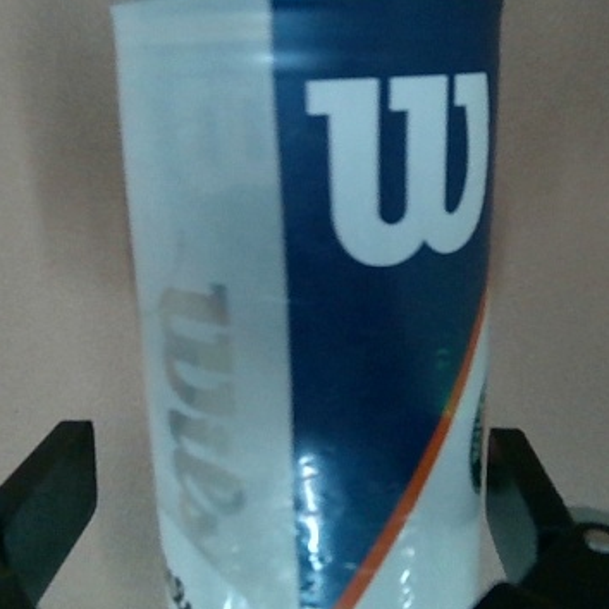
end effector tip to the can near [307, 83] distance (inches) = 4.1
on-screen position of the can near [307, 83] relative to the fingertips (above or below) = above
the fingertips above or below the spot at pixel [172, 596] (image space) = above
